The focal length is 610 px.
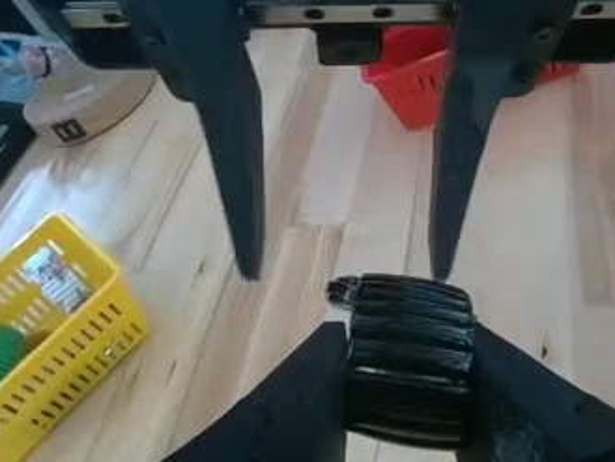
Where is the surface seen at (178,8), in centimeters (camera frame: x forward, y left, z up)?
(15.4, 3.2, 5.6)

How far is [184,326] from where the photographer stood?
39.0 cm

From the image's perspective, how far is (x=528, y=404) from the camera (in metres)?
0.070

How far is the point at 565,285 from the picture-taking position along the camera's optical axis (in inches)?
11.70

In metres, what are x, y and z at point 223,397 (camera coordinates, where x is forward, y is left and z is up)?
(0.340, 0.046, -0.093)

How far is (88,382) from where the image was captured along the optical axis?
0.379 m

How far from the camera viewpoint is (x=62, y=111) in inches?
24.07

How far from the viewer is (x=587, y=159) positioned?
34.3 cm

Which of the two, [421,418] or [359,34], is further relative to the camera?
[359,34]

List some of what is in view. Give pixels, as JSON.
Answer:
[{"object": "ribbed band", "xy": [404, 356]}]

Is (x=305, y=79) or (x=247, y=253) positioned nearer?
(x=247, y=253)

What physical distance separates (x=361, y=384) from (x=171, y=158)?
0.473m

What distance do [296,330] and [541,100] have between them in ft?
0.722

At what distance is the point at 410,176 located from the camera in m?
0.396

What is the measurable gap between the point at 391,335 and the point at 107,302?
0.303 metres

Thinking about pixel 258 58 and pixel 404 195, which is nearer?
pixel 404 195

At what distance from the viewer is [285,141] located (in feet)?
1.576

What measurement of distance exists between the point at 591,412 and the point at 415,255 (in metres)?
0.285
